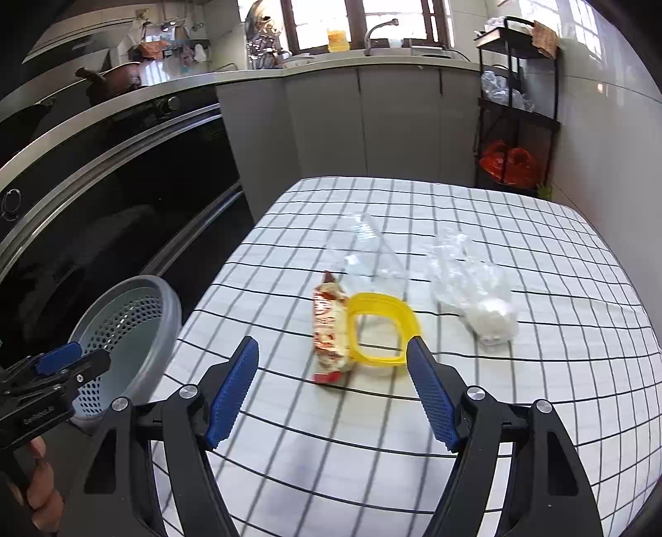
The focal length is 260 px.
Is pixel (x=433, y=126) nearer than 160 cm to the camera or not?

Yes

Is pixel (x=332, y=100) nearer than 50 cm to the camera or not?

No

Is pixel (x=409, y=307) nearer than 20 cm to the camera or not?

No

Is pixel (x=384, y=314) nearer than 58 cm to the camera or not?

Yes

